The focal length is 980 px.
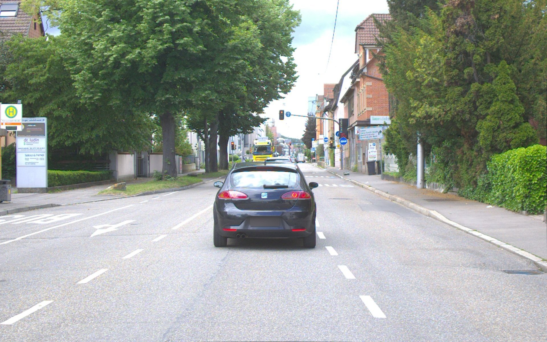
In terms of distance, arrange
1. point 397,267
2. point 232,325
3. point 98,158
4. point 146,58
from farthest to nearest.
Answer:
point 98,158 → point 146,58 → point 397,267 → point 232,325

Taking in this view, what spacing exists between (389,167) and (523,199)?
119ft

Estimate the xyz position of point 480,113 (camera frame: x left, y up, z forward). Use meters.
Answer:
(-5.89, 1.52, 27.51)

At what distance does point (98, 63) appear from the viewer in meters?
49.2

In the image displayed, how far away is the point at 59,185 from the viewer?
141 feet

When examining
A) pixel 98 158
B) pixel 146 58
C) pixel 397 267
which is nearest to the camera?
pixel 397 267

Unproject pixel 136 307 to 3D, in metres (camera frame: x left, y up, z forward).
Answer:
(1.39, -1.42, 10.00)

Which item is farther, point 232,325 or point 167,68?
point 167,68

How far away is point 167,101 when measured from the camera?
49.2m

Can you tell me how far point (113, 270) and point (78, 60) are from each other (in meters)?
41.0

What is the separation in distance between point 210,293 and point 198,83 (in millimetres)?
38527

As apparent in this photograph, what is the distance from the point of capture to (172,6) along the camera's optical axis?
1858 inches

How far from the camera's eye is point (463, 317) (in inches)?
372

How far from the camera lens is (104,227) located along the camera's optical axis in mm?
23434

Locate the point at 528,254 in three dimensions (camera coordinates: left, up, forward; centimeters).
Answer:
(-407, -137, 1545)

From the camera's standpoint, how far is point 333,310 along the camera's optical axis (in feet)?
32.0

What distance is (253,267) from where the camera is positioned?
1356 centimetres

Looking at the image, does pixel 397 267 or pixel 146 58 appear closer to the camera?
pixel 397 267

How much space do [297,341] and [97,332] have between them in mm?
1768

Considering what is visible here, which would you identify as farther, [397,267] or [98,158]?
[98,158]

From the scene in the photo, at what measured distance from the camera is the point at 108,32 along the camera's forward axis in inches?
1923

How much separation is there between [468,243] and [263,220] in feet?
15.2

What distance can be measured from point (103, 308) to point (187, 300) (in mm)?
943
